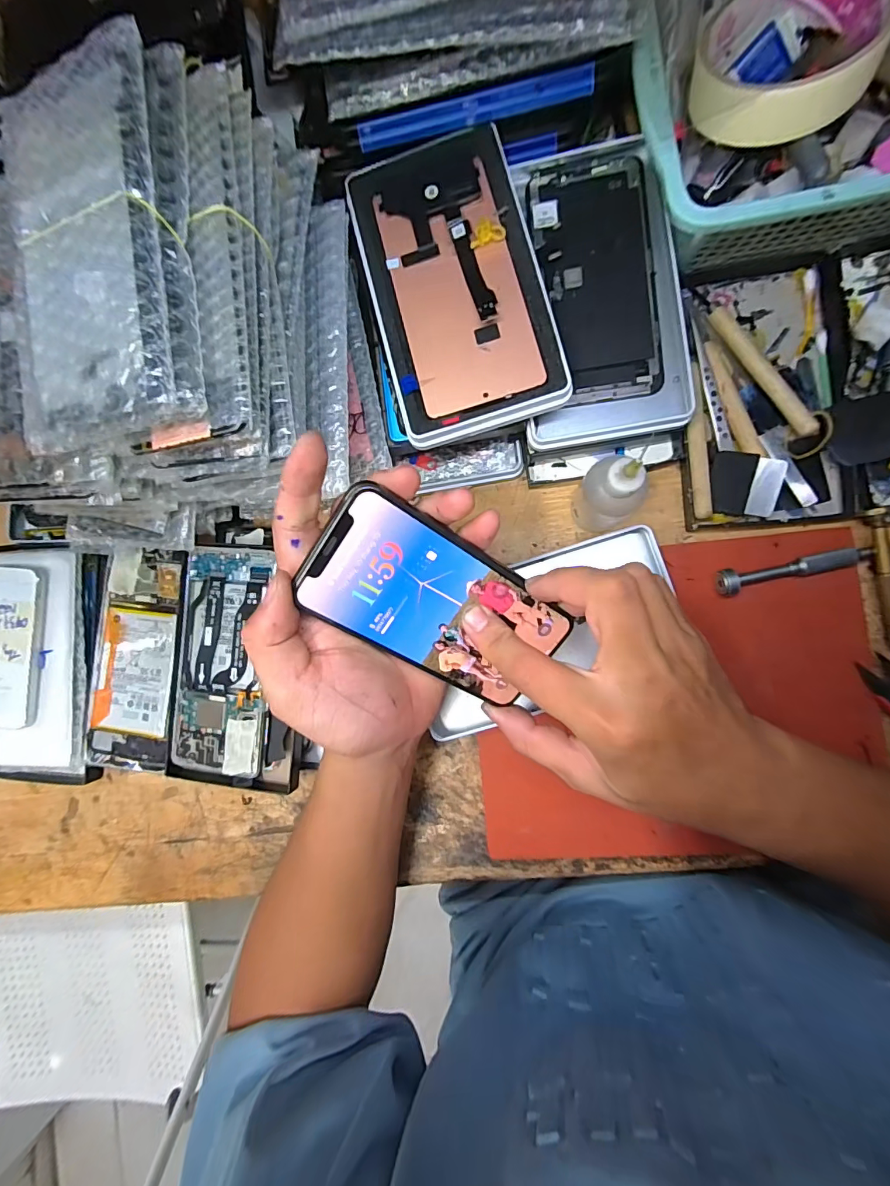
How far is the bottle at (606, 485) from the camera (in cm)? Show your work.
Edges: (611, 455), (611, 530)
Actual span across the line of sight ≈ 4.5 cm
Span in pixels = 530 - 455 = 75 px
Focal length ≈ 450 px
Distance = focal length × actual span / span in pixels = 450 × 4.5 / 75 = 27.0 cm
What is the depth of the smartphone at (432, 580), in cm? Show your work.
Edges: (331, 515), (554, 654)
Actual span across the line of sight ≈ 13.4 cm
Span in pixels = √((554 - 331)² + (654 - 515)²) = 263 px
Distance = focal length × actual span / span in pixels = 450 × 13.4 / 263 = 22.9 cm
